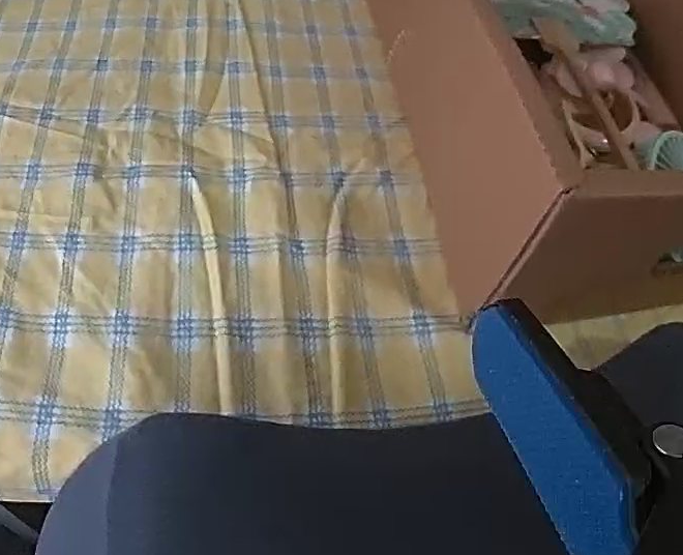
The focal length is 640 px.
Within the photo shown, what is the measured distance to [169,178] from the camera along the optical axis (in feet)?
1.114

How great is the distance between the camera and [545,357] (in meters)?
0.098

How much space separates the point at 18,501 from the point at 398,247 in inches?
9.02

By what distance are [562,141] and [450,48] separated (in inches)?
4.27

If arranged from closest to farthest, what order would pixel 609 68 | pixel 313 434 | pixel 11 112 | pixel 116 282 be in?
pixel 313 434
pixel 116 282
pixel 11 112
pixel 609 68

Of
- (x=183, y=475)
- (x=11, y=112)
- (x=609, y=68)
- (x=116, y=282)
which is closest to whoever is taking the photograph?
(x=183, y=475)

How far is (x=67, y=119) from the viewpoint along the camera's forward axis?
34.8 cm

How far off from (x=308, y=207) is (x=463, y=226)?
8.6 cm

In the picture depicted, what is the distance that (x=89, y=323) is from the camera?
289mm

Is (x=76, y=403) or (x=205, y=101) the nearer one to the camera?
(x=76, y=403)

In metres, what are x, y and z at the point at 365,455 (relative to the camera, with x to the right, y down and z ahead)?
(0.011, 0.068, 0.241)

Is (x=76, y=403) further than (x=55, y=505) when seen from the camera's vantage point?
Yes

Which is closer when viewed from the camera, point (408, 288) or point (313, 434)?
point (313, 434)

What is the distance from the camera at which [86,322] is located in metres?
0.289

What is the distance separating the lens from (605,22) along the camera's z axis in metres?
0.422

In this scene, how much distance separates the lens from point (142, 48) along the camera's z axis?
1.289 ft

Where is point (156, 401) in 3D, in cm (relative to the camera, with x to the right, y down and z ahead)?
(-7.9, 5.7, 27.4)

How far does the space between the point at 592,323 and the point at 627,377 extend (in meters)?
0.071

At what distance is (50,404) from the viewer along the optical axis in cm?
26.3

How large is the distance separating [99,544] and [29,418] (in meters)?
0.078

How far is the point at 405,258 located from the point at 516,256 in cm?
8.6

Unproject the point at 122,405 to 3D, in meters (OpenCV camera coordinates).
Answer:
(-0.093, 0.060, 0.269)

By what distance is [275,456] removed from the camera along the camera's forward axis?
233mm
